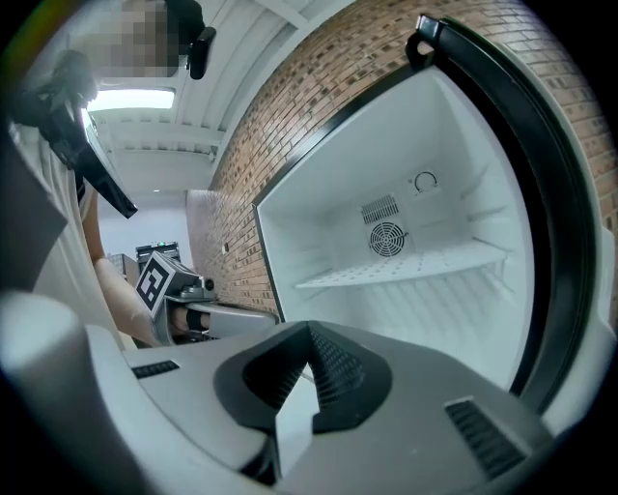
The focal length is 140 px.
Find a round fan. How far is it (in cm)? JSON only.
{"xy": [386, 238], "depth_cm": 31.8}
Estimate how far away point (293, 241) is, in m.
0.360
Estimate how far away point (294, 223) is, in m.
0.376
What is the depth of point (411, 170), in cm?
25.0
